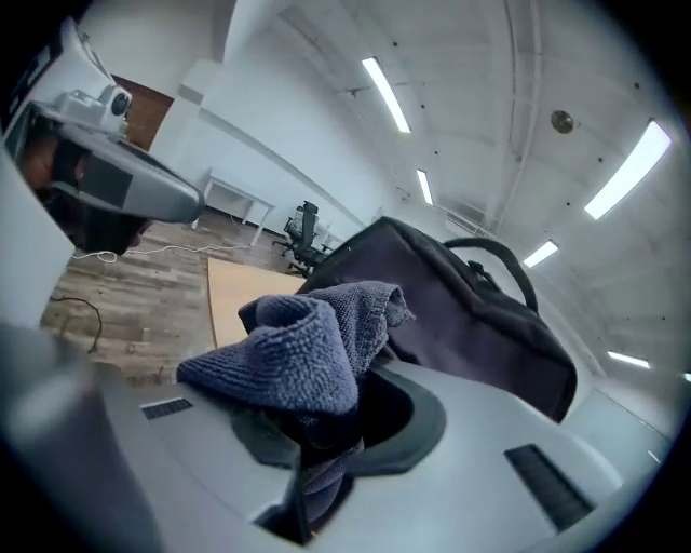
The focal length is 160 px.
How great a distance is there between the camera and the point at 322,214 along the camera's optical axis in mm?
3924

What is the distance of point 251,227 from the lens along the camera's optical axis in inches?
120.98

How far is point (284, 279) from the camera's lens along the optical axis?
2.325 feet

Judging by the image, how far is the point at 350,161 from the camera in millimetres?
3328

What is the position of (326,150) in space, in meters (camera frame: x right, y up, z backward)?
(-0.323, 2.555, -2.887)

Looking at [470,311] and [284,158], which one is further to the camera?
[284,158]

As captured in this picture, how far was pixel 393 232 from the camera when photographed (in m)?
0.18

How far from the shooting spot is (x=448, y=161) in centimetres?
255.2

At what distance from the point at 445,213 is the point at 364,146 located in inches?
108.45

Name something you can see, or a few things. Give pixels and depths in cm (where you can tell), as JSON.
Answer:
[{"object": "backpack", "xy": [487, 314], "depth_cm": 13.4}, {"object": "cloth", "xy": [307, 347]}]

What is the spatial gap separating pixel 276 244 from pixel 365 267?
3.38 meters

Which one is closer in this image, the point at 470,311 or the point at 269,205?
the point at 470,311

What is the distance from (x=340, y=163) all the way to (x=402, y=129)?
1.68 meters

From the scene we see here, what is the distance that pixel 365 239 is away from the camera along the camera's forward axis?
179mm

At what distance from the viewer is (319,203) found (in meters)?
3.67

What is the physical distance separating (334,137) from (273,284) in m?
3.55

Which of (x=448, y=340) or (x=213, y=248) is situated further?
(x=213, y=248)

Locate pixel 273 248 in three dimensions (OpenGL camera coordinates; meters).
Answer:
(-1.295, 0.489, -2.937)
